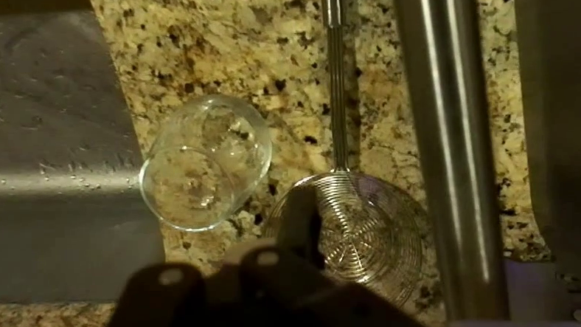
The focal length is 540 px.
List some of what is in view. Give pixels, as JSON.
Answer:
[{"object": "wire strainer", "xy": [370, 235]}, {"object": "clear glass", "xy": [208, 162]}]

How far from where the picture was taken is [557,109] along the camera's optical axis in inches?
10.19

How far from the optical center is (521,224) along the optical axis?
464 mm

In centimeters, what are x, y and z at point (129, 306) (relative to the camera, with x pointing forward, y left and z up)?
(10.3, 2.9, -2.6)

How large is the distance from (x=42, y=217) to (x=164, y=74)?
450 mm

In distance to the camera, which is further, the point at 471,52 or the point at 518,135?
the point at 518,135

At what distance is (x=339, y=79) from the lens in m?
0.421

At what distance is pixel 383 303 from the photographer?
0.303ft

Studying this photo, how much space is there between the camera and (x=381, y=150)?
0.460 metres

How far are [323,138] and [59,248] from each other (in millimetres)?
446

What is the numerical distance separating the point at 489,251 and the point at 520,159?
32.5 cm

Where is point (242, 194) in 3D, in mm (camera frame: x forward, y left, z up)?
(502, 42, -28)

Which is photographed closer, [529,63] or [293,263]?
[293,263]

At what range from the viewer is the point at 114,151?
2.688 ft

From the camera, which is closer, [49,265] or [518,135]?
[518,135]

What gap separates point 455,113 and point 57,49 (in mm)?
746

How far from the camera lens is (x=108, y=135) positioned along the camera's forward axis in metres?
0.811

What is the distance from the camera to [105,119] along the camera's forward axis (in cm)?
80.2
